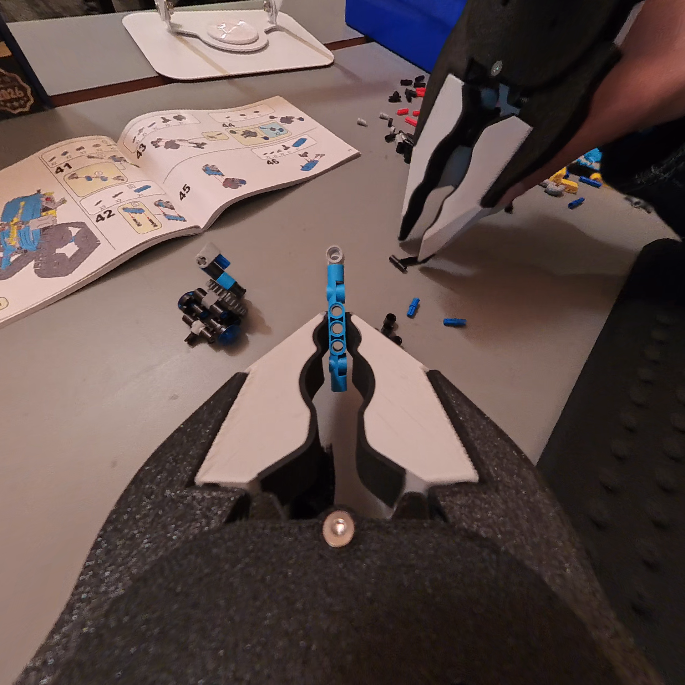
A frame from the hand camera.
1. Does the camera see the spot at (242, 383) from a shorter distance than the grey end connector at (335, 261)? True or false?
True
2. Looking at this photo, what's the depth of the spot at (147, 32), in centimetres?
34cm
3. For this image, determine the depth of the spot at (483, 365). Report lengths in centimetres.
20cm
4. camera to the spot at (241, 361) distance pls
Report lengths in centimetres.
18cm
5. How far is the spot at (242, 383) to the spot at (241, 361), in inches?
4in
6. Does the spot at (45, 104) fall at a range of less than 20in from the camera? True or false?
True
